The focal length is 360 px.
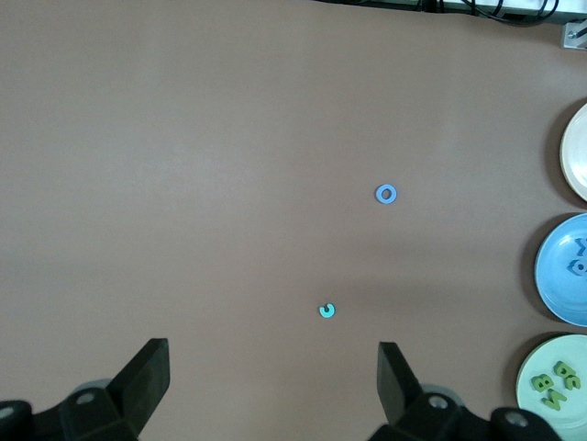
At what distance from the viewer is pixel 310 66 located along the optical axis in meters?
0.600

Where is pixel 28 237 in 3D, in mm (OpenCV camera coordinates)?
(-462, 23, 609)

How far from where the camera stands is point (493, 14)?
23.34 inches

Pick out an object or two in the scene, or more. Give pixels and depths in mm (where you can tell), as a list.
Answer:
- teal C-shaped letter (327, 310): 623 mm
- blue ring-shaped letter (386, 195)

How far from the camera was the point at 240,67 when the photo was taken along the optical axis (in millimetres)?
598

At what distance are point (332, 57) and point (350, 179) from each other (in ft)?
0.685

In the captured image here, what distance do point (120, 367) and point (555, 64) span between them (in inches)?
36.33

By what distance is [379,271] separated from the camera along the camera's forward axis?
62.3 centimetres

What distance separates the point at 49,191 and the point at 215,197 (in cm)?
28.7

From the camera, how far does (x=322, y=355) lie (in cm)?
63.0

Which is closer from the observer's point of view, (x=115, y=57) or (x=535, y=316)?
(x=115, y=57)

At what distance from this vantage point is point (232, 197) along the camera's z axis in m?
0.611

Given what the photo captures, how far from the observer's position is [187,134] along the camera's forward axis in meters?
0.603

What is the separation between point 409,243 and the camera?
24.45 inches

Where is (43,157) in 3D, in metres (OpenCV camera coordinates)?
(-0.432, -0.114, 0.601)

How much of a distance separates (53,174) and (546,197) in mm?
857
